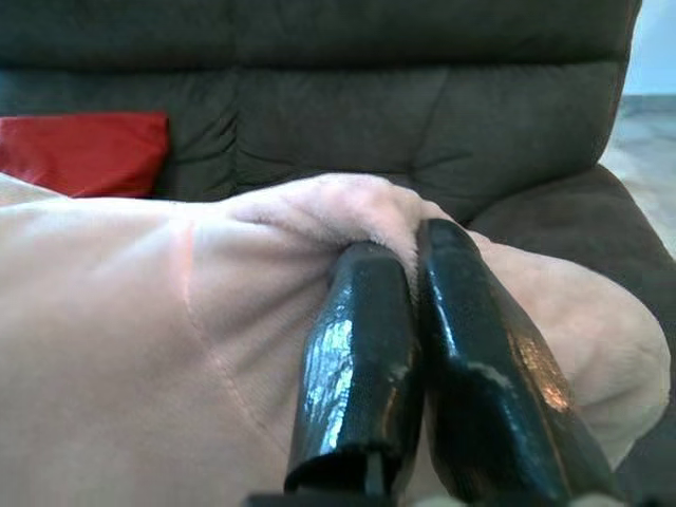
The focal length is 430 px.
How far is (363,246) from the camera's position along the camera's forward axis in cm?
8.3

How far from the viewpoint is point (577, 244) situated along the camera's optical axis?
0.58 meters

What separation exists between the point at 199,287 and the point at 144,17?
0.95m

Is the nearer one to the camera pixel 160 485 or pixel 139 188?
pixel 160 485

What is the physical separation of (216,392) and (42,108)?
1.14 m

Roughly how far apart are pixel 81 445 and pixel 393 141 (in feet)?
2.50

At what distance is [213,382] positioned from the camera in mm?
91

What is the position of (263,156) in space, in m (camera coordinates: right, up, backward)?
(-0.149, 0.182, -0.886)

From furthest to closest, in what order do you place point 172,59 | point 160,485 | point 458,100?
point 172,59 → point 458,100 → point 160,485

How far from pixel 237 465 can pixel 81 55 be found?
1.08 m

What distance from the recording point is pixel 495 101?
2.378ft

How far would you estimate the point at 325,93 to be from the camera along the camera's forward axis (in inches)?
32.23

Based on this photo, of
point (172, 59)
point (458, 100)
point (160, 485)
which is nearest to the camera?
point (160, 485)

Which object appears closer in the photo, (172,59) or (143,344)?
(143,344)

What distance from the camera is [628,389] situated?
91 millimetres

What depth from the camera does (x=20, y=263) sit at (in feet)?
0.32

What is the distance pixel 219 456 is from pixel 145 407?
0.02 meters

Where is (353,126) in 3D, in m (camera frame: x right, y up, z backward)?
(0.035, 0.225, -0.811)

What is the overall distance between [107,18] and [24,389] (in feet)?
3.27

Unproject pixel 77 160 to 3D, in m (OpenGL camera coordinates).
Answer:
(-0.522, 0.169, -0.858)

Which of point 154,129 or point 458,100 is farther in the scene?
point 154,129

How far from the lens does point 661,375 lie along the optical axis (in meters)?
0.09

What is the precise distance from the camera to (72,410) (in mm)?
89
